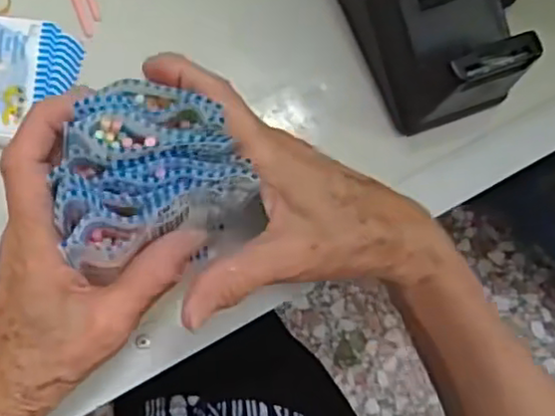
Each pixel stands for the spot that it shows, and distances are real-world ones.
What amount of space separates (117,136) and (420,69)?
16.2 centimetres

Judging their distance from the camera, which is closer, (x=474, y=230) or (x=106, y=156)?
(x=106, y=156)

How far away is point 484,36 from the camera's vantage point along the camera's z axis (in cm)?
32.2

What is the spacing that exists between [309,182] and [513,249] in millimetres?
828

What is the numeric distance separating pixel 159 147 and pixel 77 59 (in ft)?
0.44

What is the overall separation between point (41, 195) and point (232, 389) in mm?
309

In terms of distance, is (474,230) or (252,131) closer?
(252,131)

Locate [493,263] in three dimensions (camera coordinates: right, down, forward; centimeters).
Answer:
(31.0, 7.7, 105.7)

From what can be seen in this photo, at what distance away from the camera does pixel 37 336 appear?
0.27 meters

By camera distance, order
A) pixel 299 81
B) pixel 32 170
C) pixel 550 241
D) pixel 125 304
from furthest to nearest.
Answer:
pixel 550 241, pixel 299 81, pixel 125 304, pixel 32 170

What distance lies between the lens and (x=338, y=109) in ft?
1.23

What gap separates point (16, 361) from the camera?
26.9cm

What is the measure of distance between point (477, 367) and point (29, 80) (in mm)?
267

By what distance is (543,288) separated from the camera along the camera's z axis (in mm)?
1052

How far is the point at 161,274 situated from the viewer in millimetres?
285

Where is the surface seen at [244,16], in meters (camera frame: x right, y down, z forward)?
(-0.019, -0.111, 0.377)

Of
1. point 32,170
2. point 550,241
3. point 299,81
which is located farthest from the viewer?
point 550,241

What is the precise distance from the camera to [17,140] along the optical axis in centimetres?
25.4

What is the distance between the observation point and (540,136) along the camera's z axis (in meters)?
0.39

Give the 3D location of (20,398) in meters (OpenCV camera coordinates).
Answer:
(-0.106, 0.079, 0.268)

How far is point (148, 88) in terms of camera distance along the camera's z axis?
26.2 cm

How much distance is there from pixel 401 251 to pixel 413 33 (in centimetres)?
11.0
